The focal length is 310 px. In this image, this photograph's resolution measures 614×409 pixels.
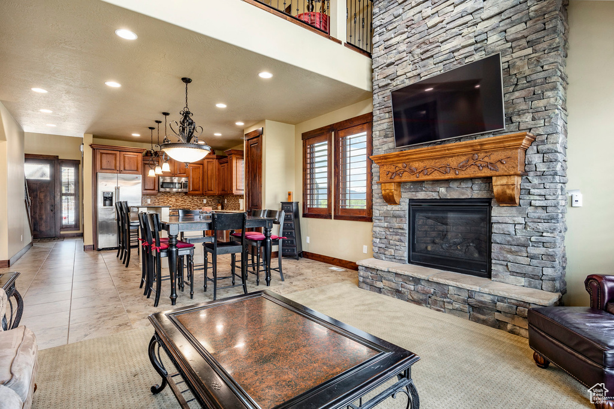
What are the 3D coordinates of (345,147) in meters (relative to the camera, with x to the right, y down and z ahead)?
(0.65, -0.96, 5.19)

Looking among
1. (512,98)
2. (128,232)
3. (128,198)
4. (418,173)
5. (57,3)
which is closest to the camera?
(57,3)

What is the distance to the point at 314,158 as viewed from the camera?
581 cm

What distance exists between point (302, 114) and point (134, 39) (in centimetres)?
307

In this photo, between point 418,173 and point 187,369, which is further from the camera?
point 418,173

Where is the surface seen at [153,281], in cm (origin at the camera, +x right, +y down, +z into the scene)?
(-179, 90, 360)

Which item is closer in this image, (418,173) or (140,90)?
(418,173)

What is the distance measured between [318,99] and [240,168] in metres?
3.96

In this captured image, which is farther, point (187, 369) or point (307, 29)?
point (307, 29)

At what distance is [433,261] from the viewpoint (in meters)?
3.65

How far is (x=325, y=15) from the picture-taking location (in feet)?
15.9

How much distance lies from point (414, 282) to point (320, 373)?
2.47m

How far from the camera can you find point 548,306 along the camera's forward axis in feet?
7.73

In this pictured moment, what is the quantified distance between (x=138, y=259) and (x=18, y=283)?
179cm

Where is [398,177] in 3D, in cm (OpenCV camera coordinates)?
(113, -34, 380)

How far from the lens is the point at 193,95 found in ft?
15.0

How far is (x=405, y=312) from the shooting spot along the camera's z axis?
317 cm

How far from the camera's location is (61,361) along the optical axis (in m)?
2.17

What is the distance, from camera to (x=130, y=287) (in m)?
4.00

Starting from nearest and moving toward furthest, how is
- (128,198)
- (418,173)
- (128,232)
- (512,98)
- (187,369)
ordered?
1. (187,369)
2. (512,98)
3. (418,173)
4. (128,232)
5. (128,198)

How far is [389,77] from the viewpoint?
13.4 feet

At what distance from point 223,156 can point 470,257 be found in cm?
744

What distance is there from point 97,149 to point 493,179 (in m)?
7.77
